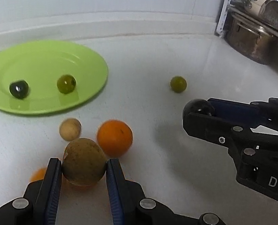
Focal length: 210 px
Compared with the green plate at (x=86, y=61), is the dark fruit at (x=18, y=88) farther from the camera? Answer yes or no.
no

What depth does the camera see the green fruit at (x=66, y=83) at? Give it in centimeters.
28.1

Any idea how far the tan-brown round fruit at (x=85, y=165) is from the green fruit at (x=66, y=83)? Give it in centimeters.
19.8

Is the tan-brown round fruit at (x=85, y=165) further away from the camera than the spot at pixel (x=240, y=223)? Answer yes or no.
no

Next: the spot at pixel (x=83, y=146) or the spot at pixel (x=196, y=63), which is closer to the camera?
spot at pixel (x=83, y=146)

